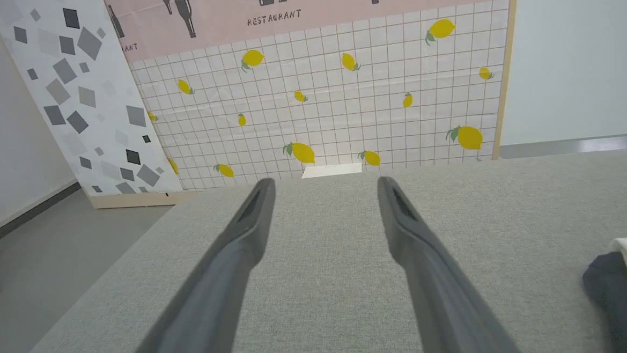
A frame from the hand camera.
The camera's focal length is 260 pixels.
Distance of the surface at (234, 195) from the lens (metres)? Somewhere near 0.504 m.
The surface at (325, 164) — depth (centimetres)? It's 104.9 cm away.
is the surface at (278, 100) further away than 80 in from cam no
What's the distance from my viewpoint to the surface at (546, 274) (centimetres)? Close to 23.0 cm.
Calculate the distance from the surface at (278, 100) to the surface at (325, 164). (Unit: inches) Around 12.1 in.
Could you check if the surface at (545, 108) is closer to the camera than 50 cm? no
